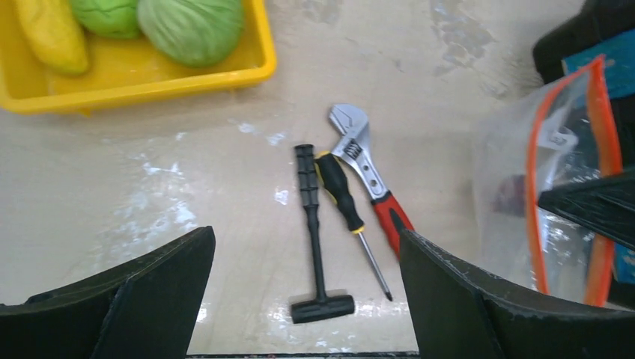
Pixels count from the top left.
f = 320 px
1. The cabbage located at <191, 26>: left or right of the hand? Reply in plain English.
Left for the cabbage located at <191, 26>.
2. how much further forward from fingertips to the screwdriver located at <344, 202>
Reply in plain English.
15.1 centimeters from the fingertips.
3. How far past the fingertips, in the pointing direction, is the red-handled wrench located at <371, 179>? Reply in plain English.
Approx. 18.6 centimeters.
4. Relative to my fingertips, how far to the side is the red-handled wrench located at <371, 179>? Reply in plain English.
It comes to 6.9 centimeters to the right.
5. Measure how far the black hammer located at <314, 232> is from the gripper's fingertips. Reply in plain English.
22.8 centimeters in a straight line.
